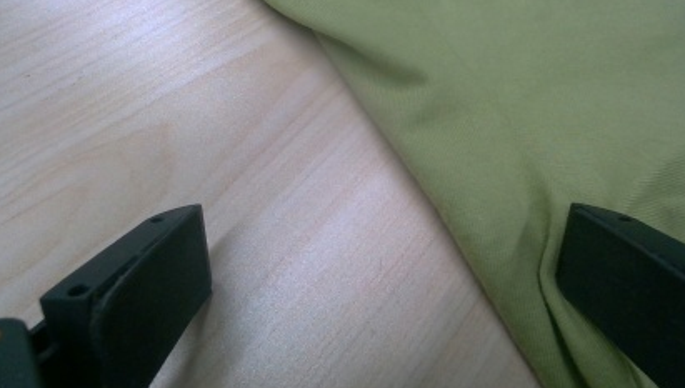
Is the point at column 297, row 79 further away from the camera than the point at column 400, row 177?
yes
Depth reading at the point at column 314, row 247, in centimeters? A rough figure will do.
10
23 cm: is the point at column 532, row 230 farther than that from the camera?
no
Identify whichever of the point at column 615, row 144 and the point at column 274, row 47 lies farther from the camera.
point at column 274, row 47
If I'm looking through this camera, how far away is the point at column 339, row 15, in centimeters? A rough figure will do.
13
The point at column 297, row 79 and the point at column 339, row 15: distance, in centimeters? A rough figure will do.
3
